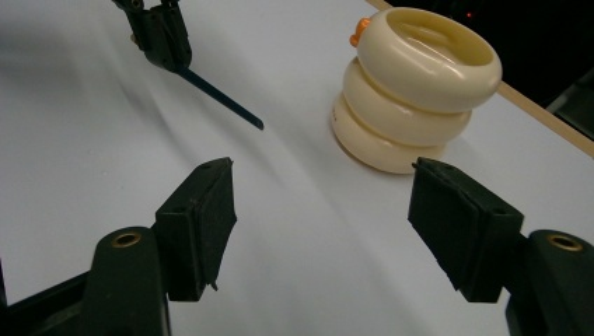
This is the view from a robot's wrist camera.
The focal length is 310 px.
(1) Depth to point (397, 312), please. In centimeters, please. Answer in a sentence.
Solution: The camera is separated from point (397, 312) by 18.2 cm.
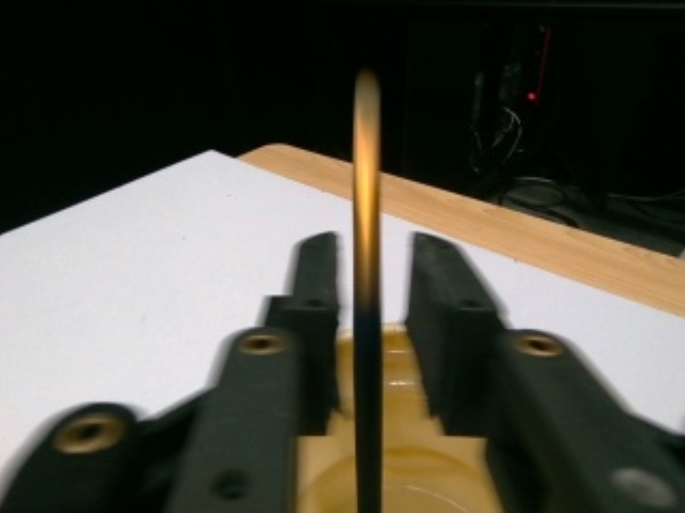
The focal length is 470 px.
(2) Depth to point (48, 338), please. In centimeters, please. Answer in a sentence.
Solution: The camera is separated from point (48, 338) by 30.8 cm.
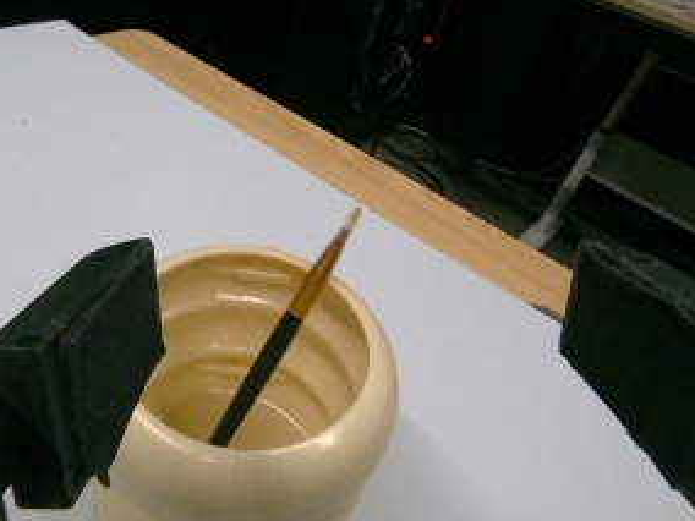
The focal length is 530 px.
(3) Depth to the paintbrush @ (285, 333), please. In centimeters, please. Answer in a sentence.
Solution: The camera is separated from the paintbrush @ (285, 333) by 18.5 cm.
